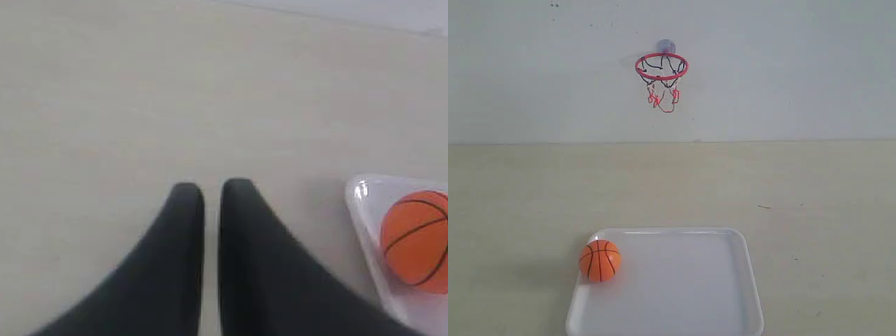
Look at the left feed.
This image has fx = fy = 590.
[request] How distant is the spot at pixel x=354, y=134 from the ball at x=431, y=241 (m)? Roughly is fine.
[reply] approx 0.17 metres
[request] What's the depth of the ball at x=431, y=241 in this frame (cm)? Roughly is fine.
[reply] The depth is 36 centimetres.
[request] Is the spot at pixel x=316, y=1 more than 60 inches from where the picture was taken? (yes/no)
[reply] No
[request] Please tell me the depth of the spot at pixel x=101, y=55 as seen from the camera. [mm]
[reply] The depth is 530 millimetres.
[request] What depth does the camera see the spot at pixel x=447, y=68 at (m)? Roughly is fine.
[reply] Roughly 0.65 metres.
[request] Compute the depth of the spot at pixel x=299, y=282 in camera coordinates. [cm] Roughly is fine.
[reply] Estimated at 8 centimetres.
